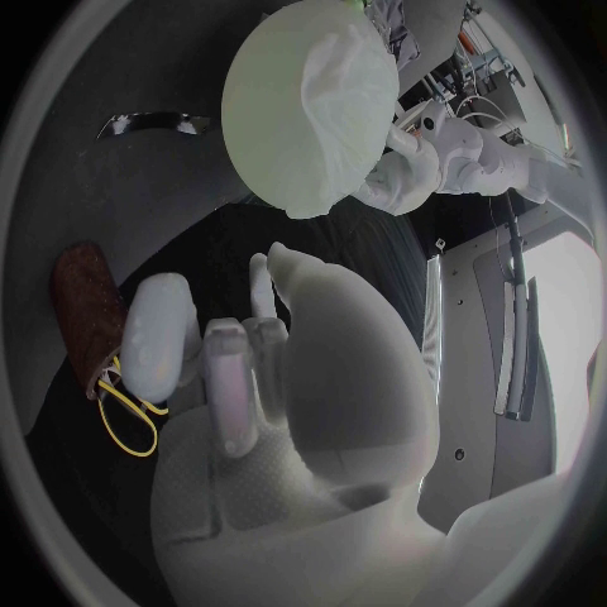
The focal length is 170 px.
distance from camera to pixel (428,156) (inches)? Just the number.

6.7

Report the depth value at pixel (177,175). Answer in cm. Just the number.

16.3

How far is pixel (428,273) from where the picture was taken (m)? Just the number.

2.102

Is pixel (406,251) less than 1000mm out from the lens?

nope

